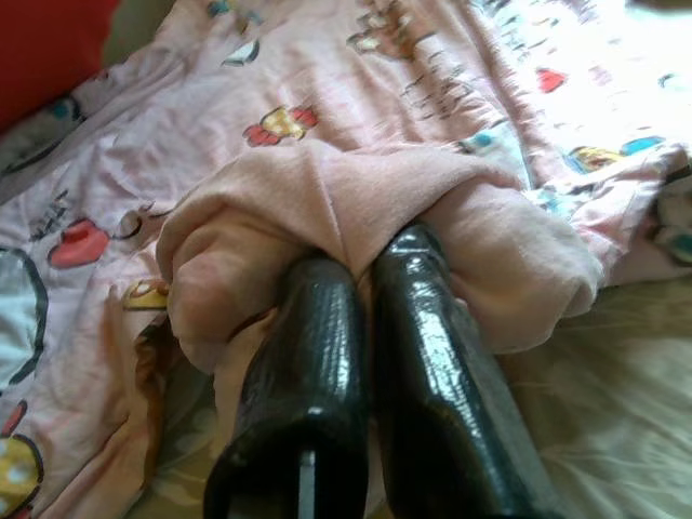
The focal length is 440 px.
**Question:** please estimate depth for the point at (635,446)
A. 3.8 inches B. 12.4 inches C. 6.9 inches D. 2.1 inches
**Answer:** B. 12.4 inches

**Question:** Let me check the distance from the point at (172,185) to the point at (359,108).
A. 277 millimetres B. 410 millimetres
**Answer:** A. 277 millimetres

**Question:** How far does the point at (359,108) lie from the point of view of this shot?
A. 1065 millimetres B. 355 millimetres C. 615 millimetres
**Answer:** C. 615 millimetres

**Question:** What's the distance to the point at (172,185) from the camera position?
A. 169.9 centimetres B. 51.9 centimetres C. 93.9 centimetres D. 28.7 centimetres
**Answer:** B. 51.9 centimetres

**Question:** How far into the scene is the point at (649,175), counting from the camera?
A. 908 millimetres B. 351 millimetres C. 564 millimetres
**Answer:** B. 351 millimetres

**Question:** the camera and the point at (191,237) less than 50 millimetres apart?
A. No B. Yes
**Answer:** A. No

